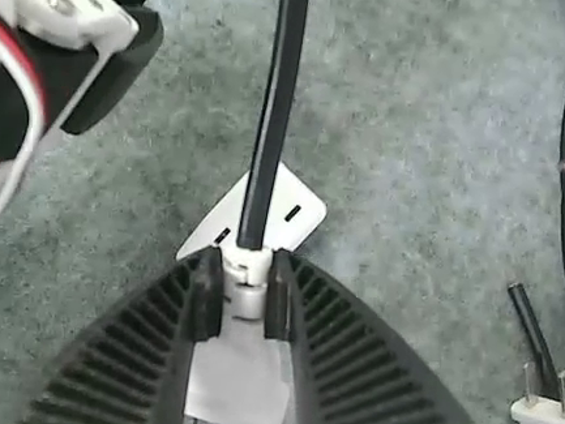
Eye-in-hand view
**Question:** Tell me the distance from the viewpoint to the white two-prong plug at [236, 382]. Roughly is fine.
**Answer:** The distance between the lens and the white two-prong plug at [236, 382] is 13 centimeters.

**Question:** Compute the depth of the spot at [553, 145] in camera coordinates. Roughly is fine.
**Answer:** The z-distance from the camera to the spot at [553, 145] is 23 centimeters.

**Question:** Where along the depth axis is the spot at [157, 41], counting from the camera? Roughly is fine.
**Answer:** The spot at [157, 41] has a depth from the camera of 16 centimeters.

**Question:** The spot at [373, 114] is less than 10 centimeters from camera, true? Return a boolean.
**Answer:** false

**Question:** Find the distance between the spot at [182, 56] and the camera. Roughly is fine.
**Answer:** The depth of the spot at [182, 56] is 22 centimeters.

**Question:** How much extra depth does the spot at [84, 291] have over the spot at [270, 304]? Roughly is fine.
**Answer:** Relative to the spot at [270, 304], the spot at [84, 291] is further back by 9 centimeters.

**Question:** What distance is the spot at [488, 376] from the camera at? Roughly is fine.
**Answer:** Along the camera's viewing axis, the spot at [488, 376] is 22 centimeters out.

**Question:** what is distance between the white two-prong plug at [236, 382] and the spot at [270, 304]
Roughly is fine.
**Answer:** The 3D distance between the white two-prong plug at [236, 382] and the spot at [270, 304] comes to 2 centimeters.

